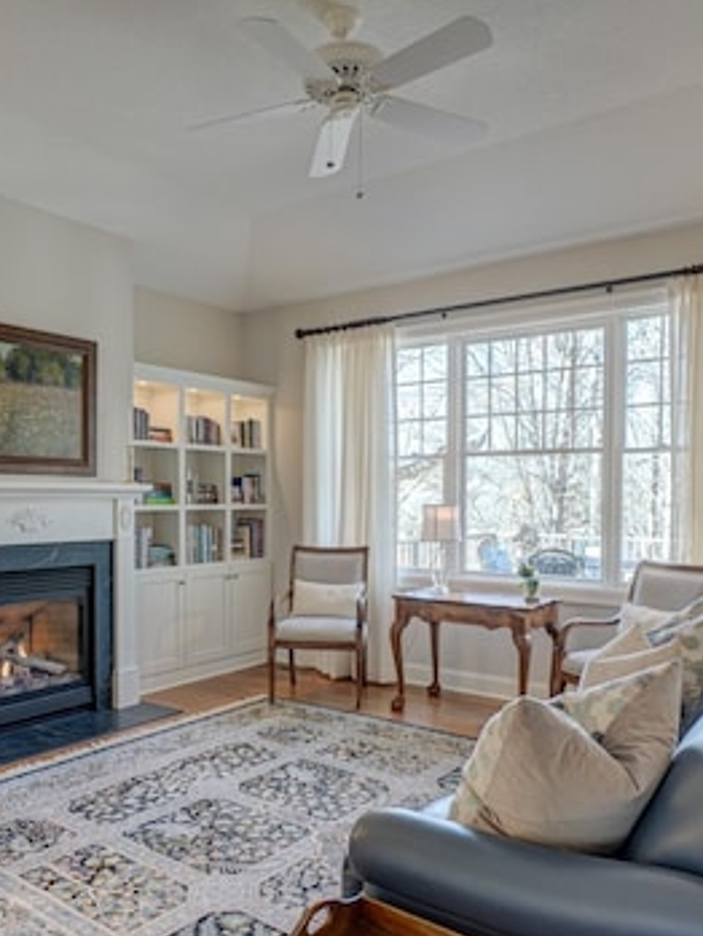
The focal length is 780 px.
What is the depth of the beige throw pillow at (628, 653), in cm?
229.9
